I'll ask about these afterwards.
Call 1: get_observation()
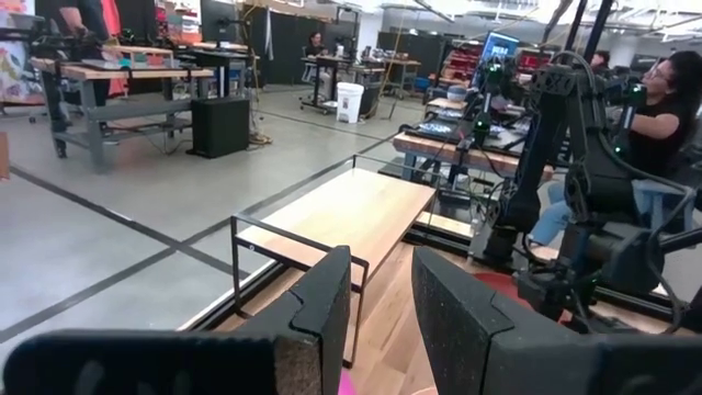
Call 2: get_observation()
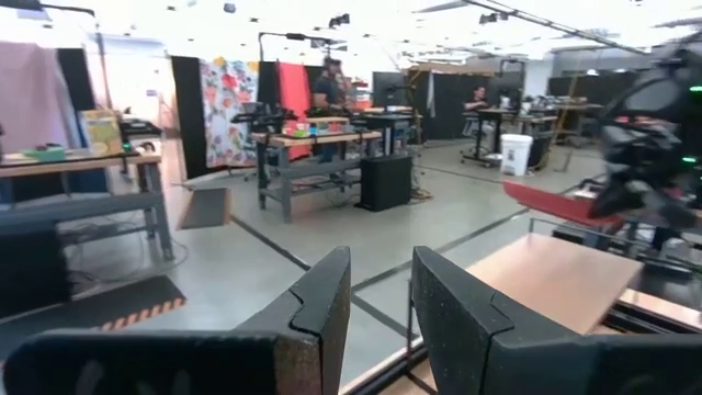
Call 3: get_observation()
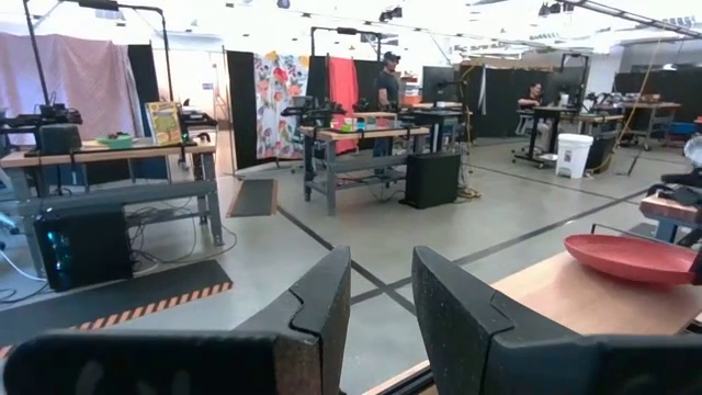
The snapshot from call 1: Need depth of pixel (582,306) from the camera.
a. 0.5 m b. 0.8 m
a
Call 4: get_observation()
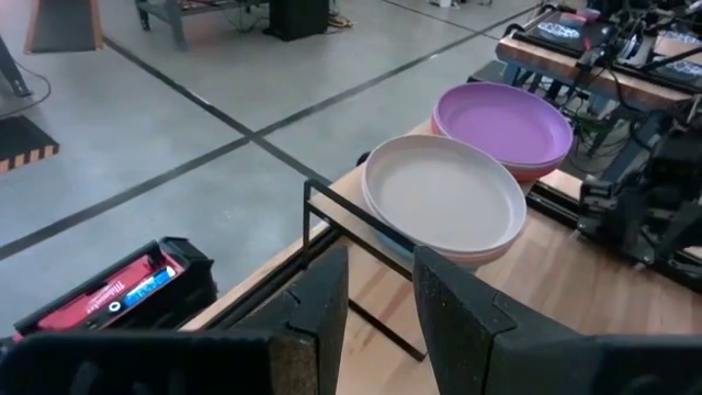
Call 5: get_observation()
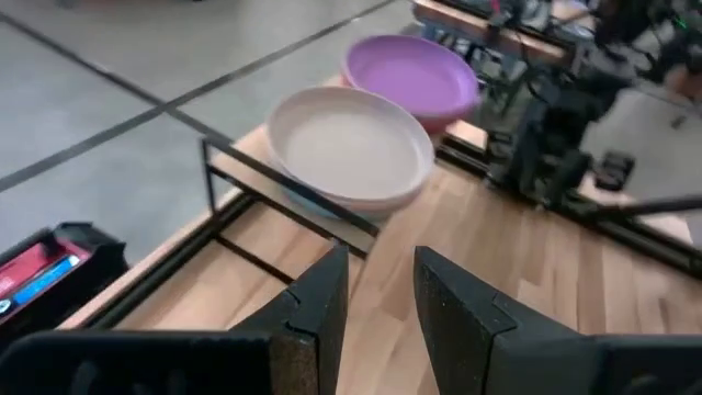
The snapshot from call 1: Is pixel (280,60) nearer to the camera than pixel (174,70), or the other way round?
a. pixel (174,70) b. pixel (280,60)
a
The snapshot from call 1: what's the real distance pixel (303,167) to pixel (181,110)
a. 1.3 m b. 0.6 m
a
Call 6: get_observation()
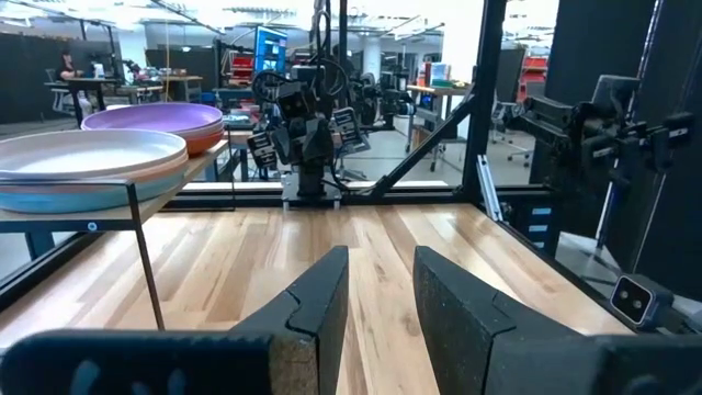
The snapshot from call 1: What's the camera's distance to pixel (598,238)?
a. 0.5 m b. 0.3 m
a
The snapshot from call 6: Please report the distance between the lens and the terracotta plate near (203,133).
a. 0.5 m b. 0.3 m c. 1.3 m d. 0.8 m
a
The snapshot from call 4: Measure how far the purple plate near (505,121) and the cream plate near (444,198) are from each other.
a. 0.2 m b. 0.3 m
a
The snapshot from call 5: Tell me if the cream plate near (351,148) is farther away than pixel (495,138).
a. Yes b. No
b
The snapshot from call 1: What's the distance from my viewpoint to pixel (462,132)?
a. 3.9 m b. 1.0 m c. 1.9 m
c
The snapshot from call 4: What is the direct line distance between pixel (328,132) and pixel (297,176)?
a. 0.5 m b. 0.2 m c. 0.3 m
a
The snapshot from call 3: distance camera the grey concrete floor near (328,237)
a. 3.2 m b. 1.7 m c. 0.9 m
a
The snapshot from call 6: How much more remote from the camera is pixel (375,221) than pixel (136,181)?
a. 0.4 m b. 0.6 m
a
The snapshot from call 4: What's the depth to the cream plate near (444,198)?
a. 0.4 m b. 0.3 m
a
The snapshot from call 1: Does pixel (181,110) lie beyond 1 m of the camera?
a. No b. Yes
b
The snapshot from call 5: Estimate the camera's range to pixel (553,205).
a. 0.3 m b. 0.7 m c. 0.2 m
b
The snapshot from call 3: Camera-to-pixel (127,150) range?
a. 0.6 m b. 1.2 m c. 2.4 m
c
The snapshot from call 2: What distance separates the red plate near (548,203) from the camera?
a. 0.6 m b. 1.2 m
a
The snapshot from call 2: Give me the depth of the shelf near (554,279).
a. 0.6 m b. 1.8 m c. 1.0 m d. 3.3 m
a
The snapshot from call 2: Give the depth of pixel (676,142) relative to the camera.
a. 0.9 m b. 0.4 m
b
